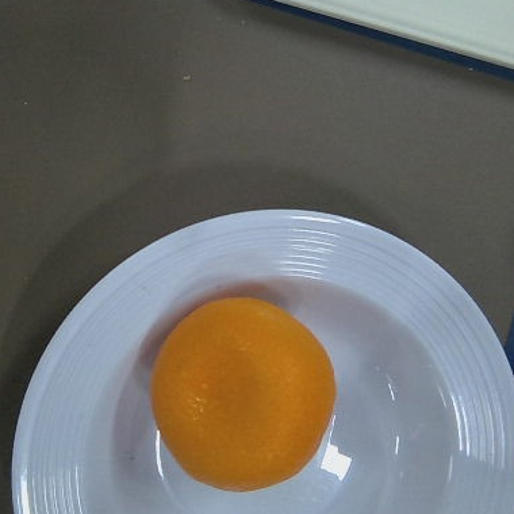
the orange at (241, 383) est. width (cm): 7.5
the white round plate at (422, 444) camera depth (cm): 28.9
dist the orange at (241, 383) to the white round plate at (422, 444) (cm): 10.5
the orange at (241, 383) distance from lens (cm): 24.5
